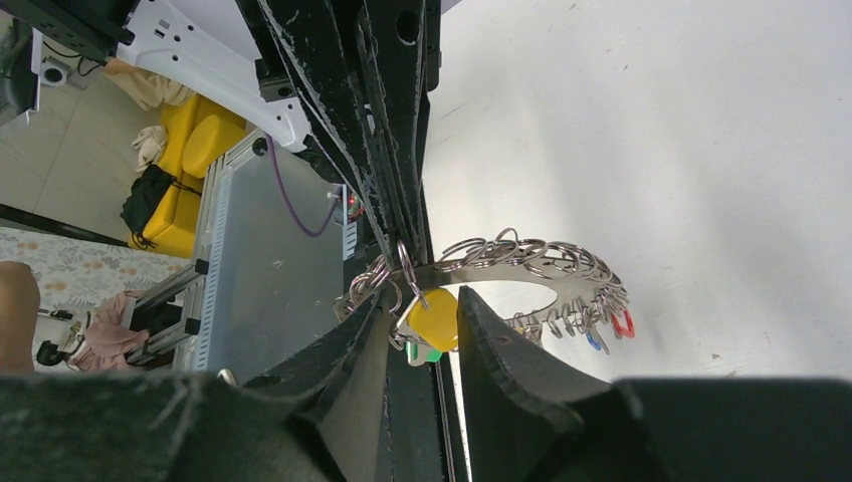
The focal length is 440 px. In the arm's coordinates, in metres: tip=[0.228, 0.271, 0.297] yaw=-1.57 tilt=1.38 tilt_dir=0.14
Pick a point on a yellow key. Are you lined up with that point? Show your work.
Yellow key: at (433, 325)
Spot straight below the gripper: (626, 387)
Error right in the picture ~ -0.019 m
Error up in the picture ~ 0.000 m
Picture right, in the arm's axes = (cos(yaw), sin(yaw)) = (cos(-1.57), sin(-1.57)) = (0.001, -1.000)
Picture up, in the arm's axes = (-sin(yaw), cos(yaw)) = (1.000, 0.001)
Move = error right * picture right + error up * picture up = -0.019 * (0.001, -1.000) + 0.000 * (1.000, 0.001) = (0.000, 0.019) m
New position = tip + move = (0.228, 0.271) + (0.000, 0.019) = (0.228, 0.290) m
Distance to move = sqrt(0.000**2 + 0.019**2) = 0.019 m
Lined up (within 0.02 m)? 0.019 < 0.02, so yes
